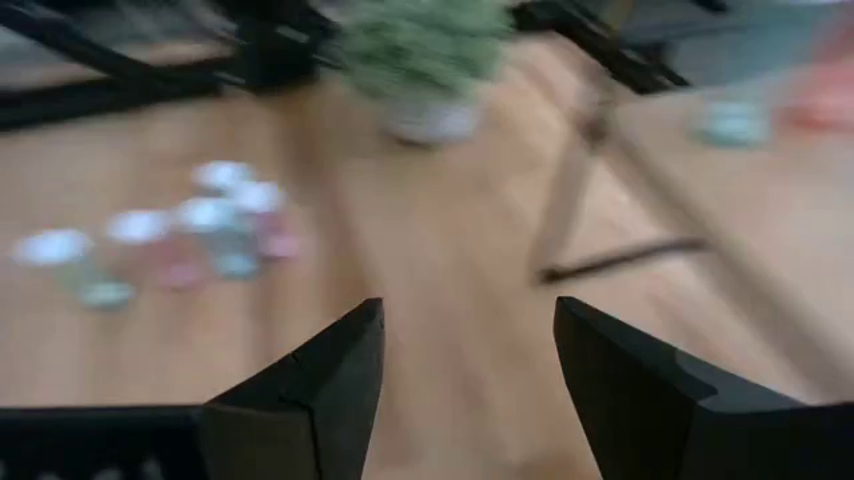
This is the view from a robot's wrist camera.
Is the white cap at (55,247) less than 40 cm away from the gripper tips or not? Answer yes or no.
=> Yes
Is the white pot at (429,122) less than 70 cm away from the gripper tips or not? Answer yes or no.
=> Yes
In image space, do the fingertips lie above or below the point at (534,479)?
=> Above
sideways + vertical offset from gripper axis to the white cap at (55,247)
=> Left: 25.2 cm, then down: 4.4 cm
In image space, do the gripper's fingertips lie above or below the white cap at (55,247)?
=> Below
